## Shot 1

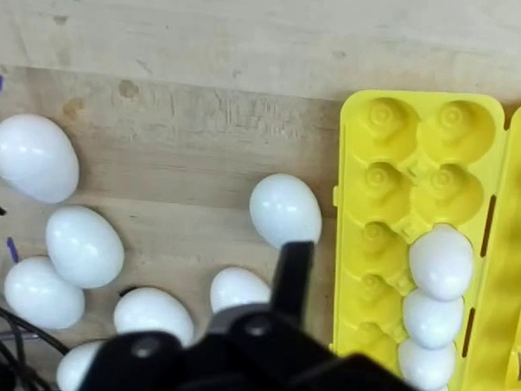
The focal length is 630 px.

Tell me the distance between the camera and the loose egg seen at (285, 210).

about 16 inches

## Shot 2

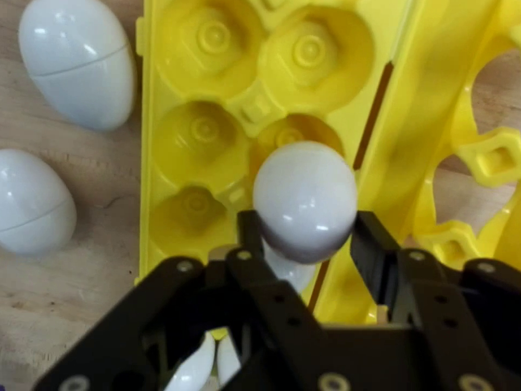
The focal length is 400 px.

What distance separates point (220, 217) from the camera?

about 9 inches

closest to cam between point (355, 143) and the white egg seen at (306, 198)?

the white egg seen at (306, 198)

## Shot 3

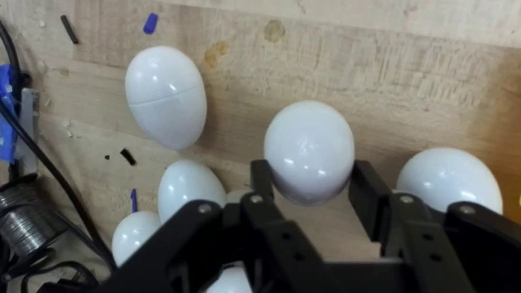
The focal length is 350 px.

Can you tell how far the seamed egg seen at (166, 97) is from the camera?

about 8 inches

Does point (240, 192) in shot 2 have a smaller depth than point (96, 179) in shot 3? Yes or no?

yes

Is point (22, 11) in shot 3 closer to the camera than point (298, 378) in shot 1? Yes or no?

no

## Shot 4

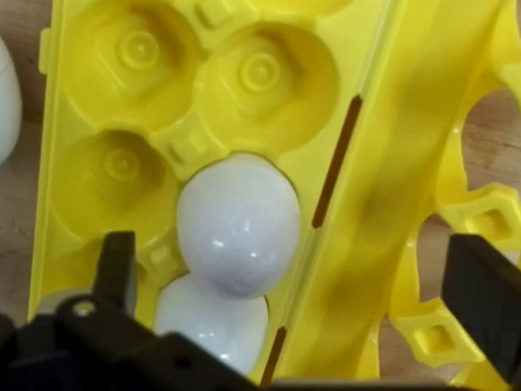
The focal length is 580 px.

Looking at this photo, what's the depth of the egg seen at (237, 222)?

about 8 inches

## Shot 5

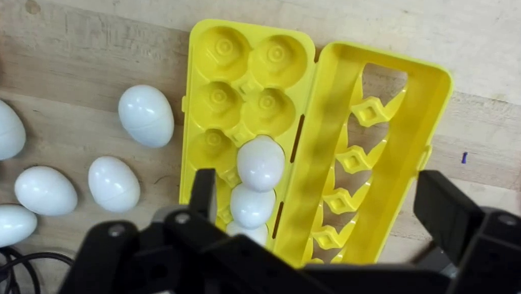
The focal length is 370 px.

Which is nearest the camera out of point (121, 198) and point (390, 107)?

point (390, 107)

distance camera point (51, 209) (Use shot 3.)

about 11 inches

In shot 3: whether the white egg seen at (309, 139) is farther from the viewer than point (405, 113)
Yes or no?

no

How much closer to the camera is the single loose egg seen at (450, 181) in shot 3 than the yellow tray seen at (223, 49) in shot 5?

6 inches

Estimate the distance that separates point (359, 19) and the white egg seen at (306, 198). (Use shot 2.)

about 3 inches

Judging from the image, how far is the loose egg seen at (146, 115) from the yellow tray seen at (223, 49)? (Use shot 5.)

about 3 inches

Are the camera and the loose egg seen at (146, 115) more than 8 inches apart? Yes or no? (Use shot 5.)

yes

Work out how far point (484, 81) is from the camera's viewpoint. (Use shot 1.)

about 16 inches

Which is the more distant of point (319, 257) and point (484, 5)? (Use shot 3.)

point (484, 5)

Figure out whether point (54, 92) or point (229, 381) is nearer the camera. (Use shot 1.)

point (229, 381)

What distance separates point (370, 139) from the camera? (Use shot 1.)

about 16 inches

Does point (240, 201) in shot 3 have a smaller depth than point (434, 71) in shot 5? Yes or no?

yes

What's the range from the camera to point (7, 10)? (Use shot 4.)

about 8 inches

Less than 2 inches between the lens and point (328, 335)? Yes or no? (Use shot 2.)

no

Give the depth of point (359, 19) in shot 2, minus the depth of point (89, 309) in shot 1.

-15 inches

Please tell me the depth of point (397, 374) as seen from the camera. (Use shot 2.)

about 3 inches

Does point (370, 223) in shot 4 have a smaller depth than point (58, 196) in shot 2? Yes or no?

no

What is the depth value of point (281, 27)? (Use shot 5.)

about 13 inches

